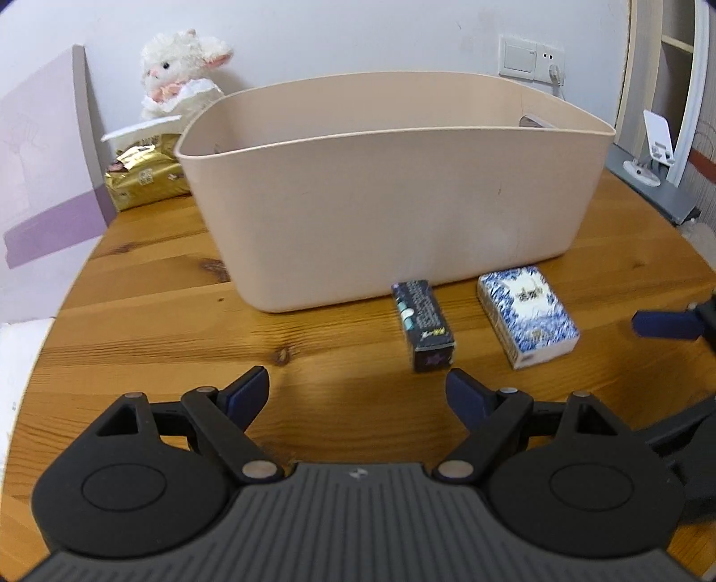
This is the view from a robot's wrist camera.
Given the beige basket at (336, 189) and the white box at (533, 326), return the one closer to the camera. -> The beige basket.
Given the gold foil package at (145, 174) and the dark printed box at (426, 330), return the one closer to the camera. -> The dark printed box.
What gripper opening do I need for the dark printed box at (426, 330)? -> Roughly 2.4cm.
